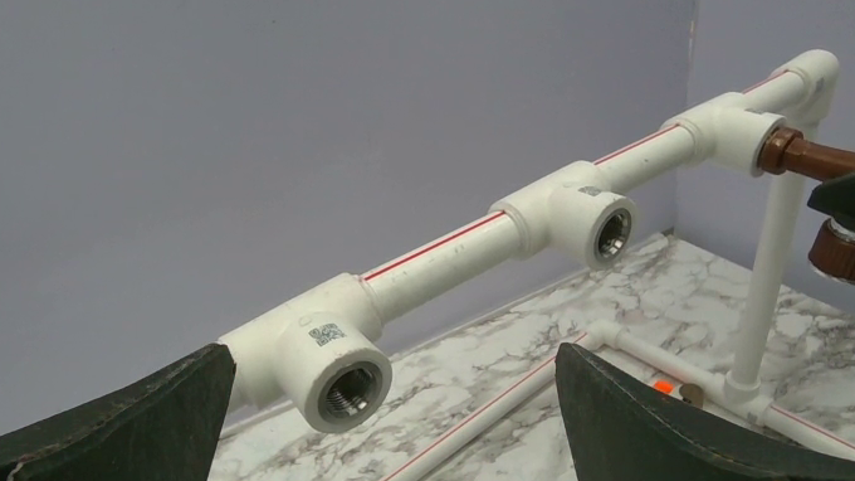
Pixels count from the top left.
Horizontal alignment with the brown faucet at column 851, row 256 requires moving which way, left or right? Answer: right
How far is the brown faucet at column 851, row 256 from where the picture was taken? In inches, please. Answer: about 11.8 in
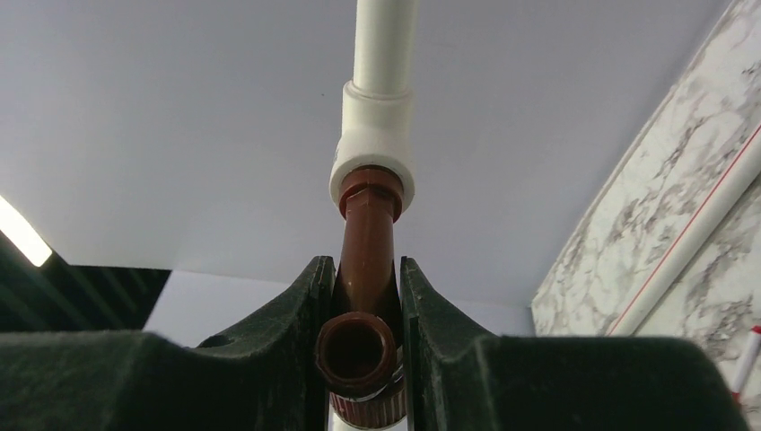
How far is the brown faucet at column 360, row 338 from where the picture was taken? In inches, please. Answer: about 4.1 in
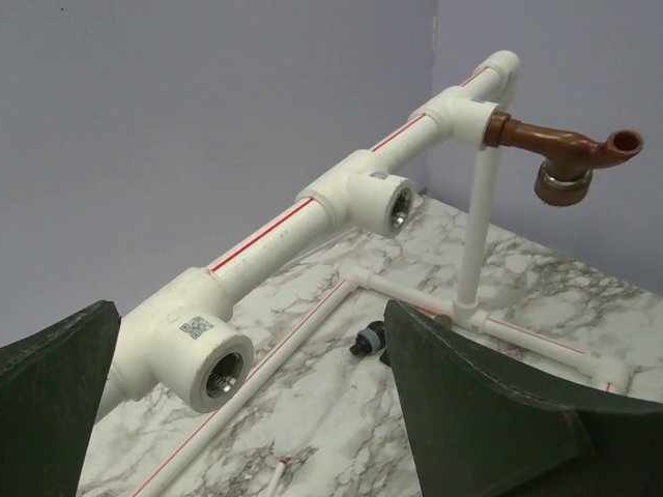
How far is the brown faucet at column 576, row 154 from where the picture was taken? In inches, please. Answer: about 12.3 in
